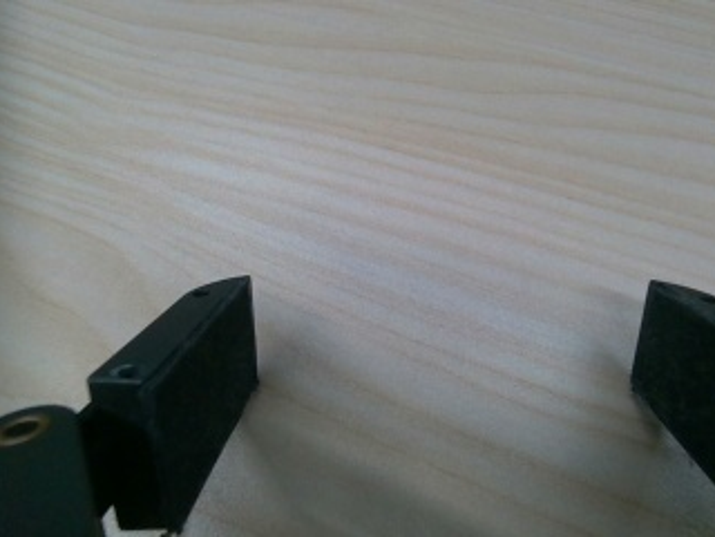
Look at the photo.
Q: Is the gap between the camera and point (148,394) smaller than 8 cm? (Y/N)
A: Y
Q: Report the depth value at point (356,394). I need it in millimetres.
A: 100 mm from the camera.
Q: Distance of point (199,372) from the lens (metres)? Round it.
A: I'd estimate 0.07 m.
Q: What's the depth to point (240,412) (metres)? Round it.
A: Estimated at 0.10 m.
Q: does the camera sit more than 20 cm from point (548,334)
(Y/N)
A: N
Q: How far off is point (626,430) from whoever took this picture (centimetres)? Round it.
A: Approximately 9 cm.
